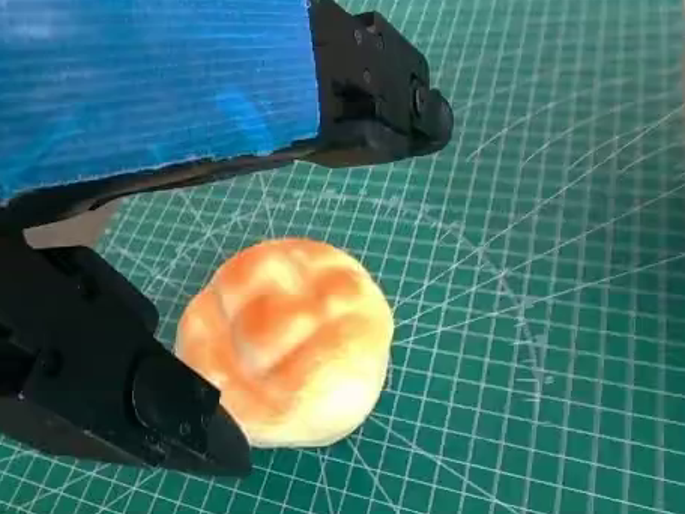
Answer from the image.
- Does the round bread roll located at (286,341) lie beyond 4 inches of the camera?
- yes
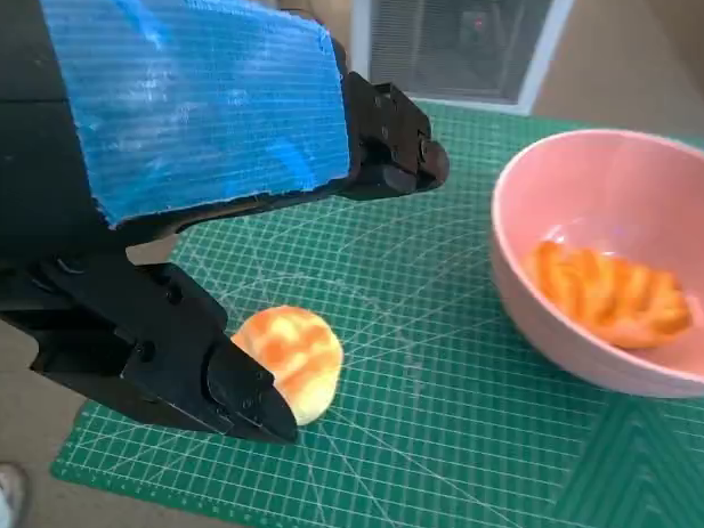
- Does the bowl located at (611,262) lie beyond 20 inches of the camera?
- no
